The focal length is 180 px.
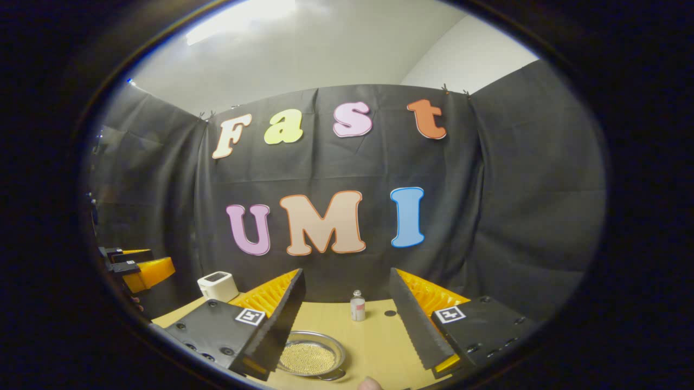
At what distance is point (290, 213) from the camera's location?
2.509ft

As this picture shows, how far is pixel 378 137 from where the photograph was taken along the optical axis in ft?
2.590

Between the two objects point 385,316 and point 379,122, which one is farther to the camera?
point 379,122

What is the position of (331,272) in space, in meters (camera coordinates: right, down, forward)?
(-0.077, 0.394, 0.756)

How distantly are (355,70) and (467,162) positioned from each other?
108.7 cm

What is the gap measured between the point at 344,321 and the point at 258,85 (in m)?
1.700

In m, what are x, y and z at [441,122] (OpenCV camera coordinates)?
(0.530, -0.496, 0.791)

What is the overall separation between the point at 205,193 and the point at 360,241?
0.880m

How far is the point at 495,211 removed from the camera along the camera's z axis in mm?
638

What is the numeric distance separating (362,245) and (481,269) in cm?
66.4

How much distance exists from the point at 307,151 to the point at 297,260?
0.593m

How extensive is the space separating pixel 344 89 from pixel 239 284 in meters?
1.389

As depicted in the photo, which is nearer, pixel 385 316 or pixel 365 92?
pixel 385 316

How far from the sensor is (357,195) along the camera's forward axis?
0.766 metres

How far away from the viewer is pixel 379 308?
2.213 ft

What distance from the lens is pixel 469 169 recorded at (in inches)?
29.23

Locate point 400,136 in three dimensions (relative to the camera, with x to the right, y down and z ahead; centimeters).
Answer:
(26.4, -35.4, 78.6)

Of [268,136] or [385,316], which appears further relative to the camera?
[268,136]

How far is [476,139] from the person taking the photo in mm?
756

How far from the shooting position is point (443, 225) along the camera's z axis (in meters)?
0.747

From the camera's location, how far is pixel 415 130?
0.786 m
